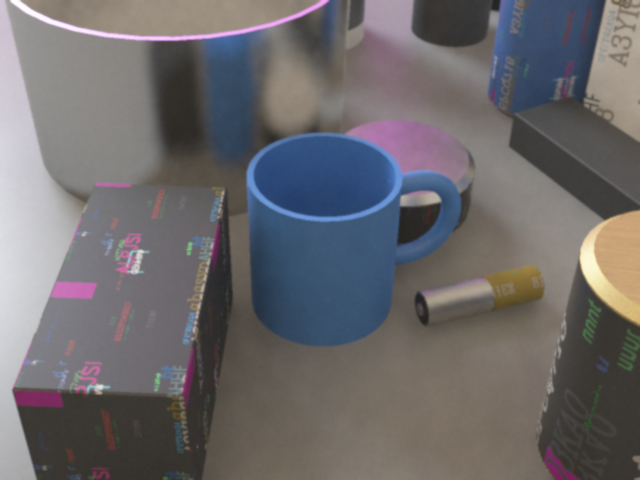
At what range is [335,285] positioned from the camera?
434mm

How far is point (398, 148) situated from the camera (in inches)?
21.07

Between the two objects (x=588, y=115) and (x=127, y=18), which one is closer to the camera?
(x=588, y=115)

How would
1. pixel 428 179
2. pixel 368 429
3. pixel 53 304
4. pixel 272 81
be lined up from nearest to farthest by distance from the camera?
1. pixel 53 304
2. pixel 368 429
3. pixel 428 179
4. pixel 272 81

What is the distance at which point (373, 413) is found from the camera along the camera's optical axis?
42.6 centimetres

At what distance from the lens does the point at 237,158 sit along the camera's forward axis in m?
0.516

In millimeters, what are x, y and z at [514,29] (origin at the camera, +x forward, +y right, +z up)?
(593, 123, 134)

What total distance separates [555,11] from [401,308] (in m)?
0.222

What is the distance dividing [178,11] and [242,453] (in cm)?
36.4

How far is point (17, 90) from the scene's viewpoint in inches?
25.54

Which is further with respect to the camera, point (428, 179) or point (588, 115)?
point (588, 115)

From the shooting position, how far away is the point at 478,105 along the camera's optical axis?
64.4cm

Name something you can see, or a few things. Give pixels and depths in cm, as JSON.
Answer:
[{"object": "box", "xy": [131, 339], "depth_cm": 36.0}, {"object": "mug", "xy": [332, 257], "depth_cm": 42.3}]

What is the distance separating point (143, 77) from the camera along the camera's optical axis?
0.475 metres

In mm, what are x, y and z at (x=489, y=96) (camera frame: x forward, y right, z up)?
(642, 116, 99)

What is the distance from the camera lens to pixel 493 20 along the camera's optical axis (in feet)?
2.458

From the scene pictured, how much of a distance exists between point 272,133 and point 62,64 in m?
0.117
